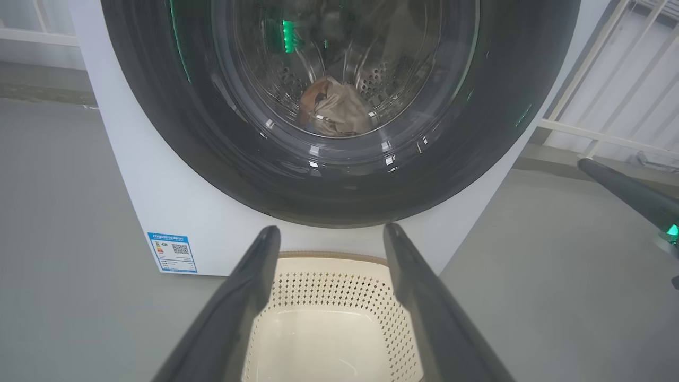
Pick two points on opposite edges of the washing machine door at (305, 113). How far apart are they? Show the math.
Actual size ≈ 43.9 cm
Edge pixels: (146, 113), (536, 113)
Size in pixels = 536 - 146 = 390 px
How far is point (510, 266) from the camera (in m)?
0.68
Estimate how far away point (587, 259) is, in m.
0.76
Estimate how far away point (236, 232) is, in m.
0.44
